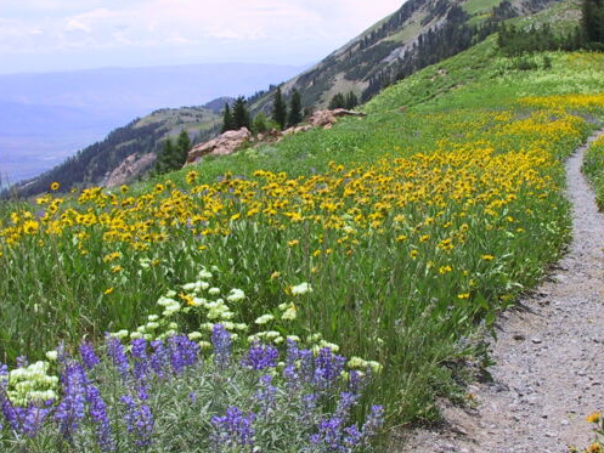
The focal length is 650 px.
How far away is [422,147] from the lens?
19.9m

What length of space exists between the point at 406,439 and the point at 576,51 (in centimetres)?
5331

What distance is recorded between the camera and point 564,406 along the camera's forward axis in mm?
4783

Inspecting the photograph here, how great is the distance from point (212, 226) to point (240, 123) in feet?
236

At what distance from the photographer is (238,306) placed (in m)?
5.19

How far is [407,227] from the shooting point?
22.8 ft

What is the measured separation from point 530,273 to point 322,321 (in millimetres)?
4179

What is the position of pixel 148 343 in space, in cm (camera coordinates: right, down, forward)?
(-96, 74, 427)

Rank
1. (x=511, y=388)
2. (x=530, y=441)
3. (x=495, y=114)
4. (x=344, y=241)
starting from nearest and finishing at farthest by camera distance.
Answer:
(x=530, y=441), (x=511, y=388), (x=344, y=241), (x=495, y=114)

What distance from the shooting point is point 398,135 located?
1006 inches

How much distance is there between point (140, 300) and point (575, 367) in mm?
3725

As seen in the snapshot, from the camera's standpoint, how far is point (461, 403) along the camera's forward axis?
15.9ft

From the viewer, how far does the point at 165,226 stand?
6.65 metres

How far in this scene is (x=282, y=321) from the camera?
15.9 ft

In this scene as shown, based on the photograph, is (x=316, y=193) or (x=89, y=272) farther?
(x=316, y=193)

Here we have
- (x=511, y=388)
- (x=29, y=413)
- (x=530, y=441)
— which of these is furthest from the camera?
(x=511, y=388)

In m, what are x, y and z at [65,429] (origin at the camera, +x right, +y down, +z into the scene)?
(-0.95, 0.82, 2.77)

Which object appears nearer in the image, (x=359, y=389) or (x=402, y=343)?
(x=359, y=389)

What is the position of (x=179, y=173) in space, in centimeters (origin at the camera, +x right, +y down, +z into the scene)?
(-438, -194, 2369)

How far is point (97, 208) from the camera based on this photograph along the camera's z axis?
26.9 feet

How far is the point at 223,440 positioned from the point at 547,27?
62.4m

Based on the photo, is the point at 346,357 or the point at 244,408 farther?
the point at 346,357

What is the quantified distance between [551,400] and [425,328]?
110 centimetres
